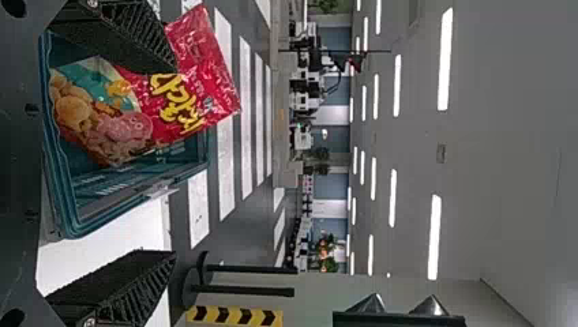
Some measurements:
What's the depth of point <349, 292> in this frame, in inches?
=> 106.9
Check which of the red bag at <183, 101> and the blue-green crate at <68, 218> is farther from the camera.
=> red bag
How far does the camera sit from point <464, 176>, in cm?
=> 331.1
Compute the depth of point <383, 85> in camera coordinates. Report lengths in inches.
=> 296.1
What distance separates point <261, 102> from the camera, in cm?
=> 529.7
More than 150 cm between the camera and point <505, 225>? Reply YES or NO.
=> YES.
